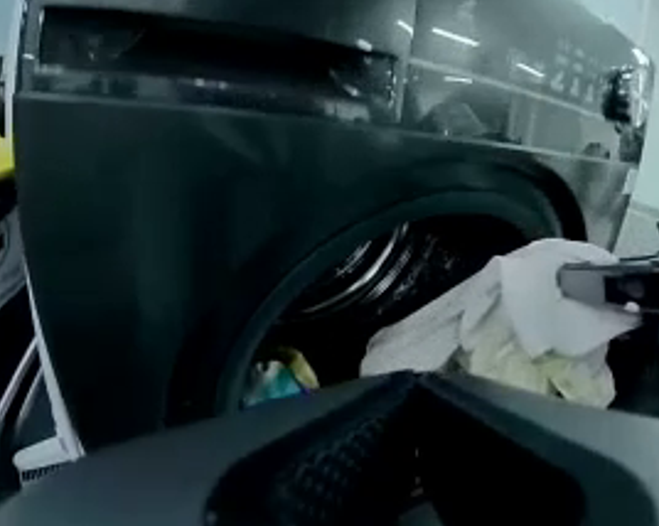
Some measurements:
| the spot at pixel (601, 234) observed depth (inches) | 14 |
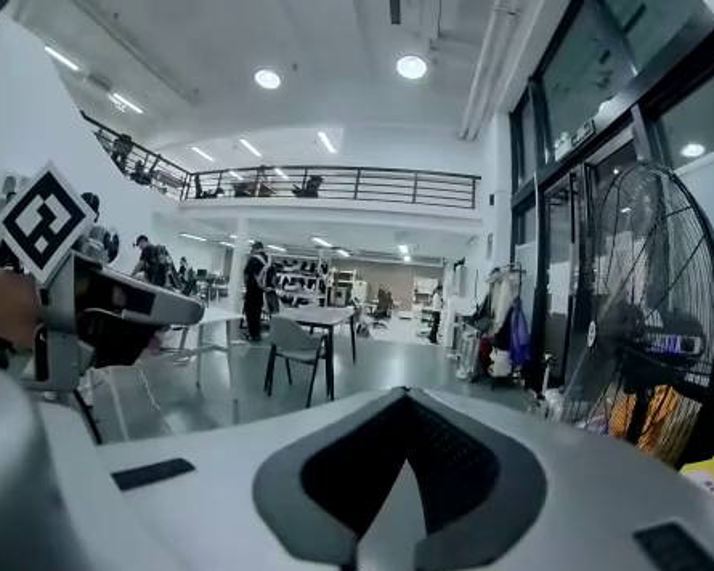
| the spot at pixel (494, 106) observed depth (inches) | 123 |
